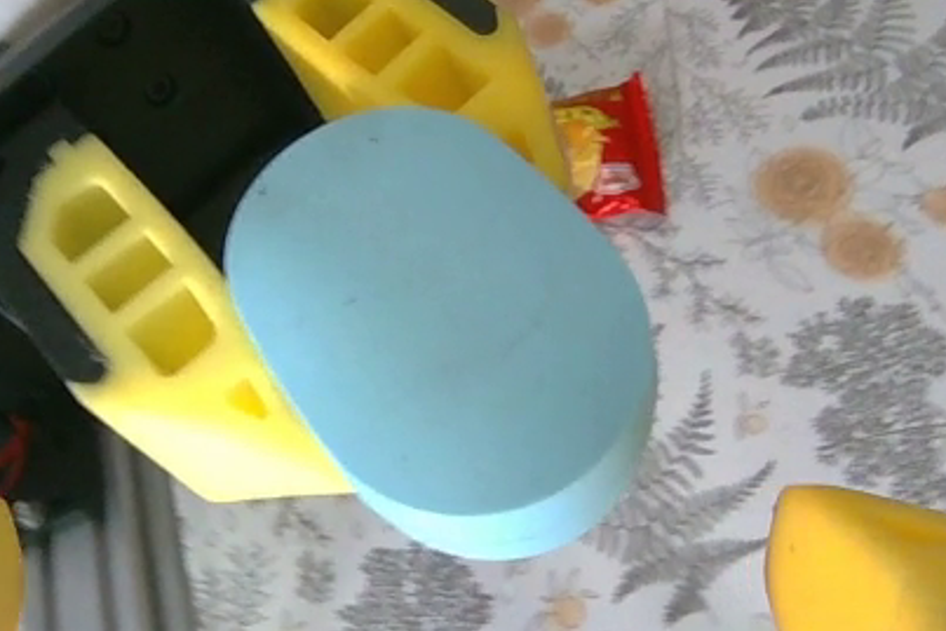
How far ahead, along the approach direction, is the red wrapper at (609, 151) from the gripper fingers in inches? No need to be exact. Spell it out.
Thirteen inches.

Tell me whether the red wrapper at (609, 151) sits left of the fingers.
No.

